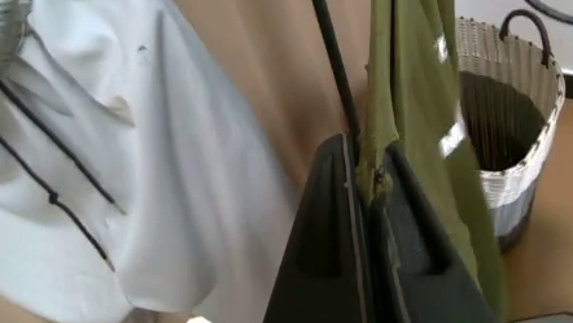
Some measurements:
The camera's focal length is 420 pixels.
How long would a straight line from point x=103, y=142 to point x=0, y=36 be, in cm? ~10.5 cm
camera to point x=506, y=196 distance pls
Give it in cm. I'd estimate 72.2 cm.
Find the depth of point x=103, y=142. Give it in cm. 37.2 cm from the camera.
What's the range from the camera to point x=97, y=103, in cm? It's about 33.6 cm away.
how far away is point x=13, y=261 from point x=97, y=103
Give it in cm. Roughly 30.0 cm in a straight line.
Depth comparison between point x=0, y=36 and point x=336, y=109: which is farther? Farther: point x=336, y=109
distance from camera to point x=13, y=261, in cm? 51.9 cm, roughly.
